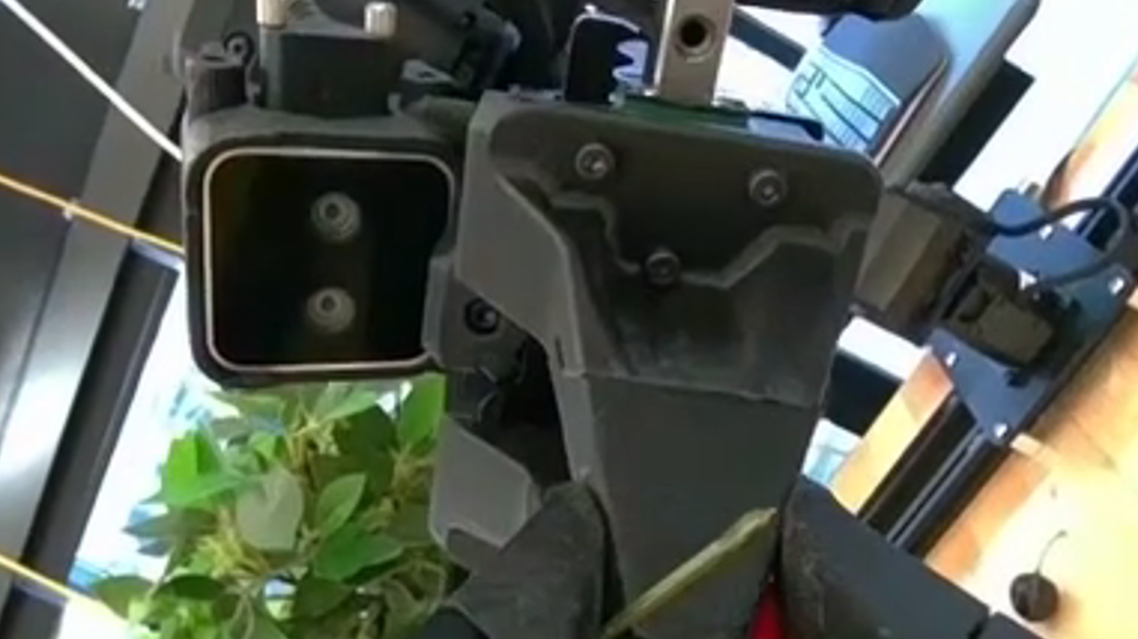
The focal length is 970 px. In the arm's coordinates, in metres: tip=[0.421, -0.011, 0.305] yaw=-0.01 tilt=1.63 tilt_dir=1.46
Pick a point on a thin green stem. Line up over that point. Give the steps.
Thin green stem: pixel (700, 574)
Going straight down, the gripper lands at: (689, 531)
Error right in the picture ≈ 0.000 m
Error up in the picture ≈ -0.011 m
Picture right, in the arm's axes = (cos(yaw), sin(yaw)) = (cos(-0.01), sin(-0.01)) = (1.000, -0.010)
Picture up, in the arm's axes = (-sin(yaw), cos(yaw)) = (0.010, 1.000)
Move = error right × picture right + error up × picture up = 0.000 × (1.000, -0.010) + (-0.011) × (0.010, 1.000) = (0.000, -0.011) m
Target = tip + move = (0.421, -0.011) + (0.000, -0.011) = (0.421, -0.022) m
Distance to move = √(0.000² + (-0.011)²) = 0.011 m
Lined up to begin with (within 0.02 m)? 0.011 < 0.02, so yes
